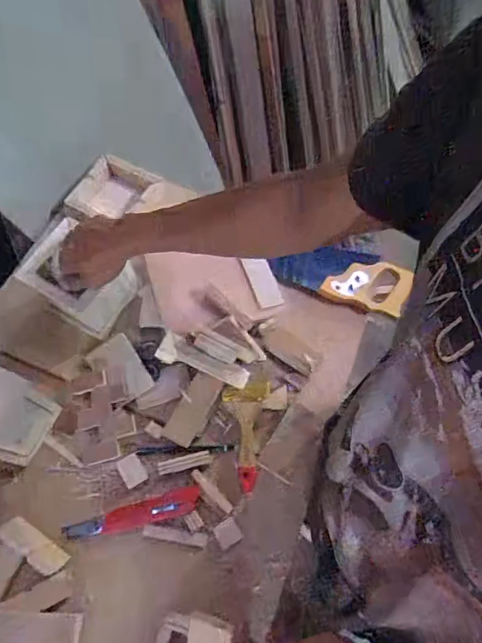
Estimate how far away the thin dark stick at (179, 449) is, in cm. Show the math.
Edges: (136, 451), (234, 446)
True size across the line of sight ≈ 14.0 cm
Size in the image = √((234 - 136)² + (451 - 446)²) = 98 px
Focal length ≈ 460 px
Distance from the camera = focal length · true size / size in the image = 460 · 14.0 / 98 = 65.7 cm
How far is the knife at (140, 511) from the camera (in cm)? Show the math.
Edges: (68, 539), (200, 495)
True size across the line of sight ≈ 18.4 cm
Size in the image = √((200 - 68)² + (539 - 495)²) = 139 px
Distance from the camera = focal length · true size / size in the image = 460 · 18.4 / 139 = 60.9 cm
